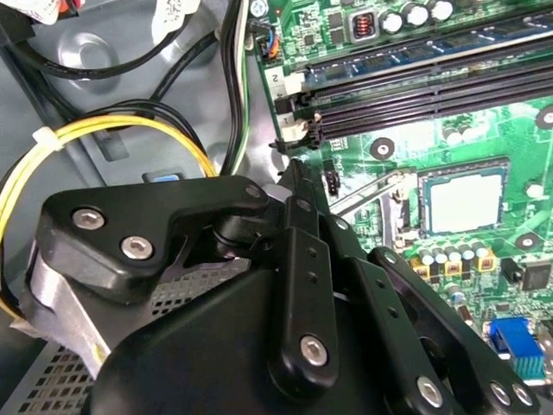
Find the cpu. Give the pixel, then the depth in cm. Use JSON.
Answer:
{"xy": [464, 201], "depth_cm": 17.5}

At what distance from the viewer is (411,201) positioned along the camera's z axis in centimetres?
18.2

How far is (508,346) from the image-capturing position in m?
0.22

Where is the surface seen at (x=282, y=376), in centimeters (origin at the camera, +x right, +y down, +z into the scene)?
(0.1, 3.1, 6.1)

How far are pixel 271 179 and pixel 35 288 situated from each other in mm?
133

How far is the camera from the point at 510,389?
83 millimetres

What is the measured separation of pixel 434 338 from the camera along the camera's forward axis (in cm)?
10.1

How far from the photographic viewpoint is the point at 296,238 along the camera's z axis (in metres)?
0.10

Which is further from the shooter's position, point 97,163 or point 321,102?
point 97,163

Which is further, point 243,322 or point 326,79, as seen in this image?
point 326,79

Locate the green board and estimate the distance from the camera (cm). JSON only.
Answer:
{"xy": [380, 35], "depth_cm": 14.1}

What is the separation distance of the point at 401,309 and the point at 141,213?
71 millimetres

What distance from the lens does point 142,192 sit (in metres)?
0.09

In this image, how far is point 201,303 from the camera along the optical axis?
7.2cm

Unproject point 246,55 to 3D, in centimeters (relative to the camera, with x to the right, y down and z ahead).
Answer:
(-1.3, -6.7, 15.4)

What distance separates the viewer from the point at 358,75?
12.3 centimetres

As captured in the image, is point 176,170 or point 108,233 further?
point 176,170

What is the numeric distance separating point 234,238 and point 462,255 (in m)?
0.15

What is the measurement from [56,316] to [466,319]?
236mm
